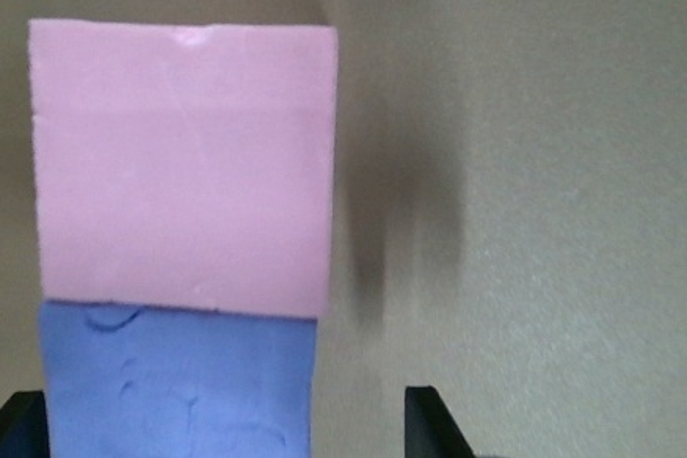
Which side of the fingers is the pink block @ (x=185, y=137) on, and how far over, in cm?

0.6 cm left

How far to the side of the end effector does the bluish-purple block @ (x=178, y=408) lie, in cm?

0.9 cm left

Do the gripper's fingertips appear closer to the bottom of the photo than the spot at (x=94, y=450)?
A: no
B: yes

A

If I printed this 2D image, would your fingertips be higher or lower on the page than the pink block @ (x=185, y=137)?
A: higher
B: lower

B

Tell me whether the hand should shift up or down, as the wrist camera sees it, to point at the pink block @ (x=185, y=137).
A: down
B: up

B

